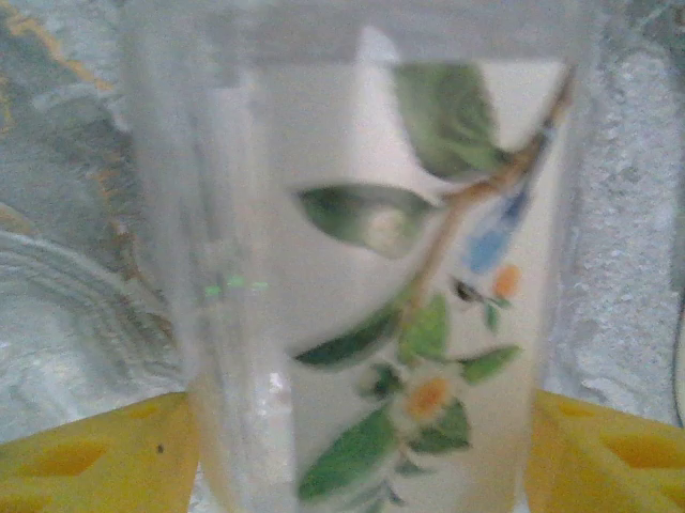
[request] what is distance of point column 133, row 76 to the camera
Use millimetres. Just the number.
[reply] 91
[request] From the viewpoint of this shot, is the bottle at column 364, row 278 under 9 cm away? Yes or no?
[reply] Yes
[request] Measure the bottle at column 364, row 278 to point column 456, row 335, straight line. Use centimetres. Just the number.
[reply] 1.8
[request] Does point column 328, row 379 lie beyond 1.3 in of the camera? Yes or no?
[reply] Yes
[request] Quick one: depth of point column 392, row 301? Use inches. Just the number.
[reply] 2.5
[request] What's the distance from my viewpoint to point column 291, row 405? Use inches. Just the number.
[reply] 2.6
